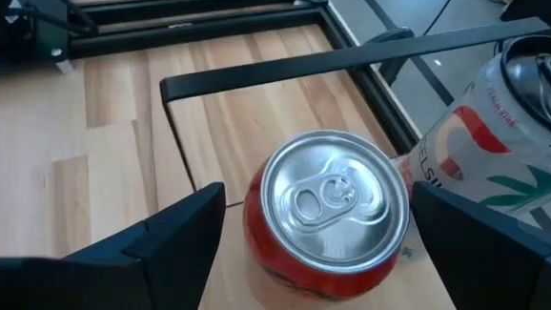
Q: If a sheet were pulled sideways across the picture so it covered the red can @ (334, 205) before the white can @ (520, 129), which side would it come from, left or right?
A: left
Q: Which direction should the white can @ (520, 129) be nudged, right or left, to bring it sideways toward the red can @ (334, 205) in the picture?
A: left
Q: In standard image coordinates, where y grows downward, which of the white can @ (520, 129) or the red can @ (334, 205) has the larger y value?
A: the red can
